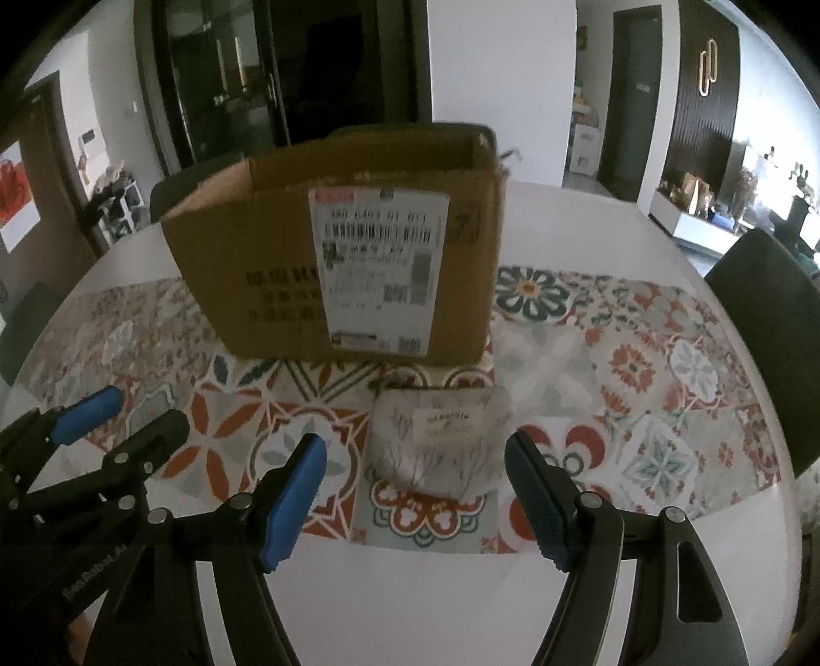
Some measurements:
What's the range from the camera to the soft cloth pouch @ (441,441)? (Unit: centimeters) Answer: 19.1 centimeters
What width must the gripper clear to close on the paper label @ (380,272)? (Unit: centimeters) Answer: 7.4 centimeters
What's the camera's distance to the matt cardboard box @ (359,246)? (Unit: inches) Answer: 6.7 inches
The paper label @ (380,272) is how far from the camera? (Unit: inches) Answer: 7.2 inches
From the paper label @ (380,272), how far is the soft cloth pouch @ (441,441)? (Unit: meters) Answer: 0.110 meters
